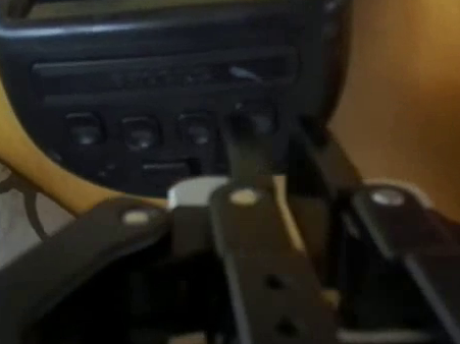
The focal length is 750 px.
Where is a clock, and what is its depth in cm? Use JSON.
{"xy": [166, 41], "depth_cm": 19.0}
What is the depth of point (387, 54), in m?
0.231
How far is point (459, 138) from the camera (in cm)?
23.9
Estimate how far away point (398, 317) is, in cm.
10.4
